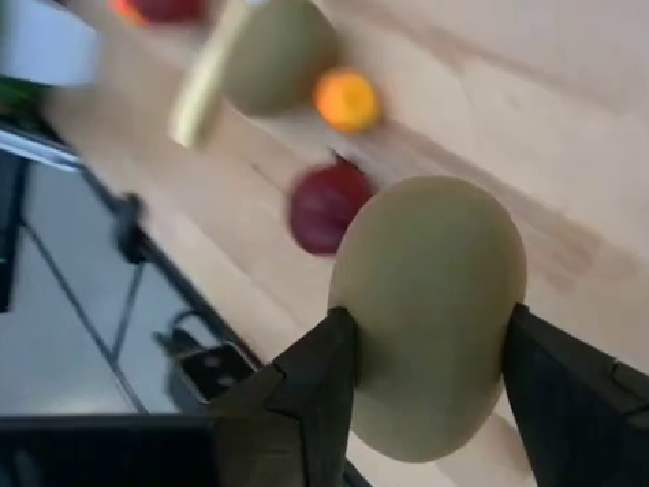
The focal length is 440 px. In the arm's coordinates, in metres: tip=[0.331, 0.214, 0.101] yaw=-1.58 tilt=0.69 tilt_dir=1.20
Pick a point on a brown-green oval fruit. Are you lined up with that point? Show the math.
Brown-green oval fruit: pixel (428, 313)
Spot straight below the gripper: (424, 323)
Gap right in the picture ≈ 0.009 m
Gap up in the picture ≈ 0.006 m
Picture right, in the arm's axes = (cos(yaw), sin(yaw)) = (cos(-1.58), sin(-1.58)) = (-0.009, -1.000)
Picture up, in the arm's axes = (-sin(yaw), cos(yaw)) = (1.000, -0.009)
Move = gap right × picture right + gap up × picture up = 0.009 × (-0.009, -1.000) + 0.006 × (1.000, -0.009) = (0.006, -0.009) m
Target = tip + move = (0.331, 0.214) + (0.006, -0.009) = (0.337, 0.205) m
Distance to move = √(0.006² + (-0.009)²) = 0.011 m
Lined up (within 0.02 m)? 0.011 < 0.02, so yes
